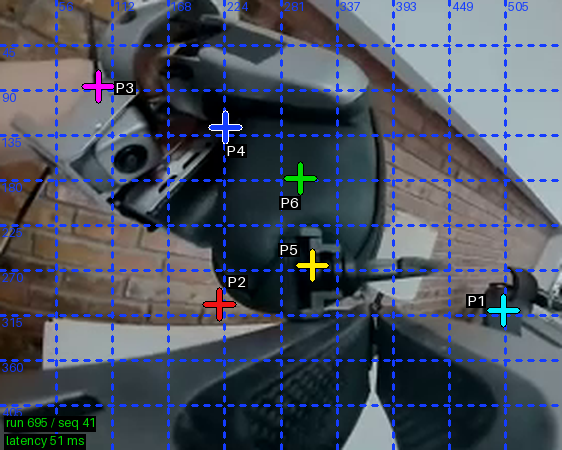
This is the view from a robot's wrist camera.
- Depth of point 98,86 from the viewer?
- 14.9 centimeters
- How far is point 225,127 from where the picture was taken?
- 17.3 centimeters
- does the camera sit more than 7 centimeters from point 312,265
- yes
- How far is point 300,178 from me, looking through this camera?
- 11.9 centimeters
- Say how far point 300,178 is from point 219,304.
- 69.5 centimeters
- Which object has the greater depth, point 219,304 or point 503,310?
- point 503,310
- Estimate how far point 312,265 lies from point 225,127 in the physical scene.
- 10.2 centimeters
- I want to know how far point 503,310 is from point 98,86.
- 163.5 centimeters
